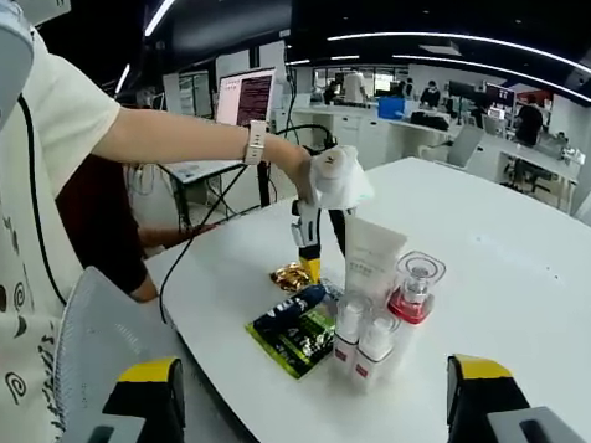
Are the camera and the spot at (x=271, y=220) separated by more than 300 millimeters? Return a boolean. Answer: True
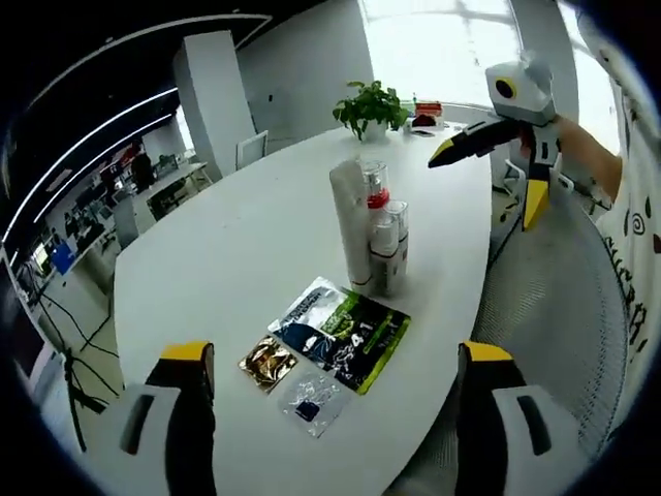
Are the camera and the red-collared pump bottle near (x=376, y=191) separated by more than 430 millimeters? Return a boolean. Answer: False
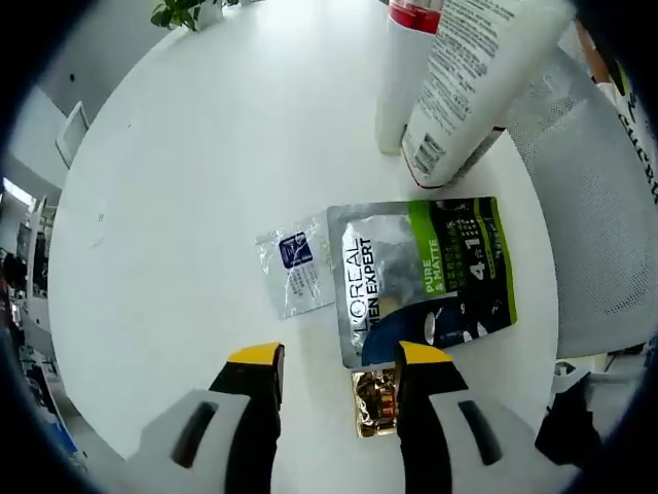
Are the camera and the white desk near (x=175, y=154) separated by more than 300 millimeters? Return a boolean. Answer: False
